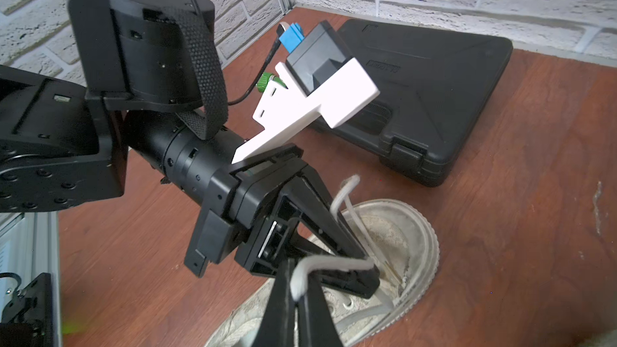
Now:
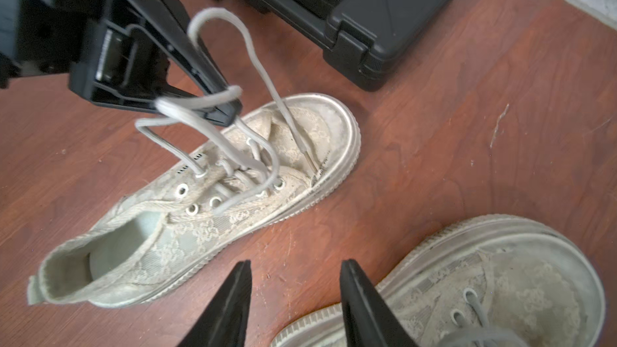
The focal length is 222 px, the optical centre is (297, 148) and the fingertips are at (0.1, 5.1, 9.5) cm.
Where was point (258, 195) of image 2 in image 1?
[349, 308]
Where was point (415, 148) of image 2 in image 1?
[501, 241]
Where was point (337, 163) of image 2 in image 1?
[420, 268]
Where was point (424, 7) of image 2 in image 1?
[466, 114]
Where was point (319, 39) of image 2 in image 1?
[375, 149]
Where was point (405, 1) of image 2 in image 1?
[446, 112]
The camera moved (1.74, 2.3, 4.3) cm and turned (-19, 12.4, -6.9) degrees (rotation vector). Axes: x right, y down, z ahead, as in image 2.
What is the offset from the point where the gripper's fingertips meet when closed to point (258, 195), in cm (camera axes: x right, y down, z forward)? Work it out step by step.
Same point in image 1: (349, 308)
Lens distortion: small
Without the rotation = (349, 308) rotated by (19, -12.4, 6.9) degrees = (283, 215)
Shift in x = 283 - 258 = 25 px
Pixels from centre = 283 - 297 = -14 px
Depth = (focal length * move right - pixels from centre * move ahead) / shift = (222 * 1.74 - (-14) * 4.3) / 25 = (386.28 - (-60.2)) / 25 = 446.48 / 25 = 17.9 cm
Right of the camera: about -3.1 cm
Down from the camera: about 3.5 cm
From the fingertips = (right, down, depth) - fingertips = (-3.1, 3.5, 17.9) - (0.1, 5.1, 9.5) = (-3.2, -1.6, 8.4) cm
Is that point where the fingertips would close? no
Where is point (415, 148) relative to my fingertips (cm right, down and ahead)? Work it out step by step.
Same point in image 1: (501, 241)
Lens distortion: small, but non-square pixels can throw off triangulation
Depth: about 22.1 cm
Right of the camera = (x - centre x) * depth / focal length = (415 - 297) * 22.1 / 222 = 11.7 cm
Down from the camera = (y - centre y) * depth / focal length = (148 - 148) * 22.1 / 222 = 0.0 cm
From the fingertips = (right, down, depth) - fingertips = (11.7, 0.0, 22.1) - (0.1, 5.1, 9.5) = (11.6, -5.1, 12.6) cm
Is that point where the fingertips would close? no
